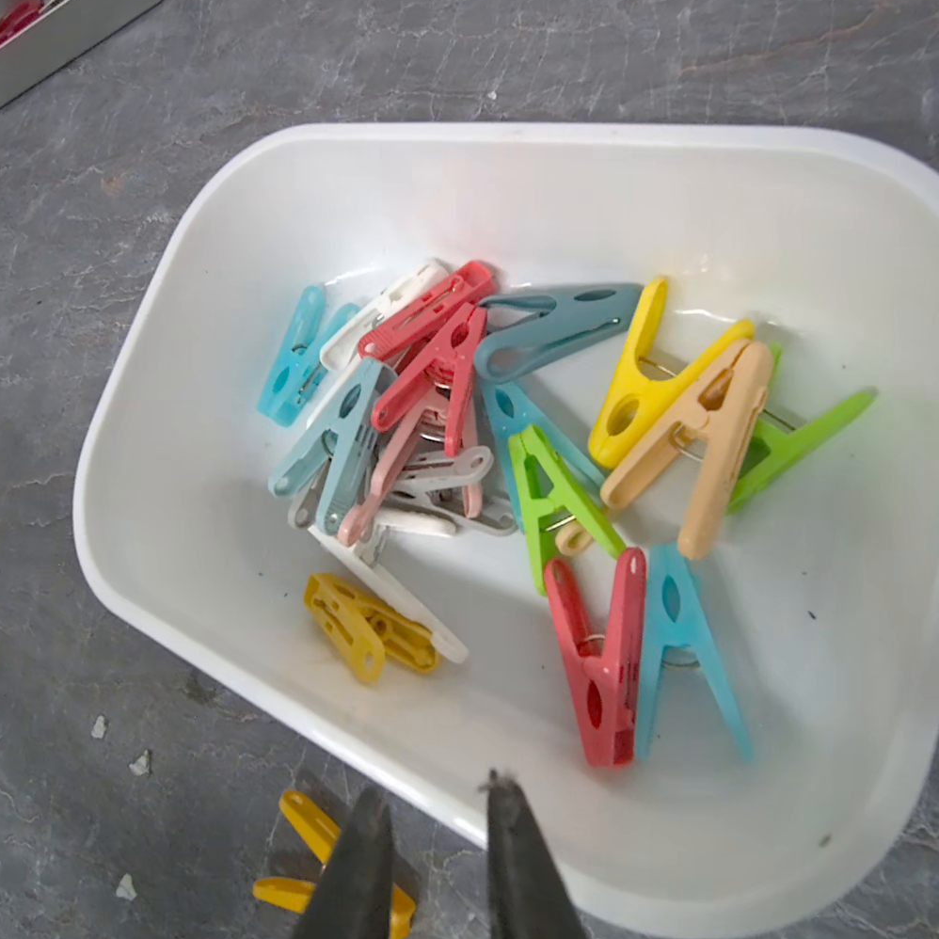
hand lateral shift for the part-filled storage box at <856, 230>: 10 centimetres to the right
hand-cam up/down offset from the gripper's centerline to the part-filled storage box at <856, 230>: 7 centimetres up
approach-axis distance from the gripper tips to the part-filled storage box at <856, 230>: 9 centimetres
